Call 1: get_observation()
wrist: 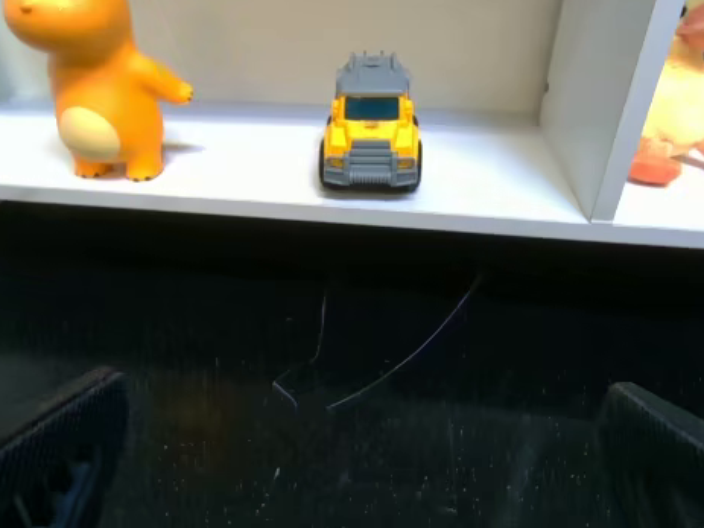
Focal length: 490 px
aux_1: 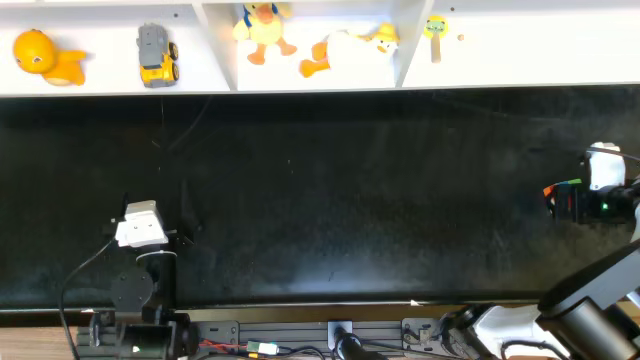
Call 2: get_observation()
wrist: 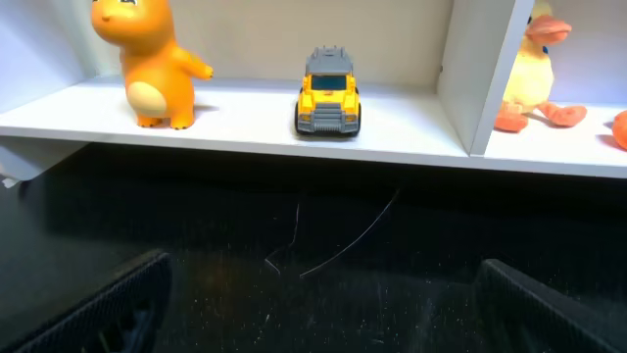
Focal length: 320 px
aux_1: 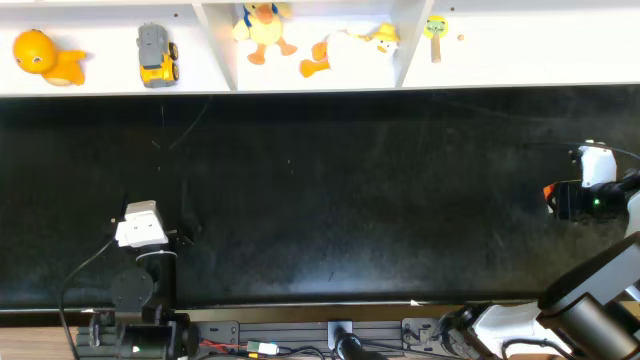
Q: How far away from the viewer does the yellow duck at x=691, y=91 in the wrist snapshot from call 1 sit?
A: ~12.4 in.
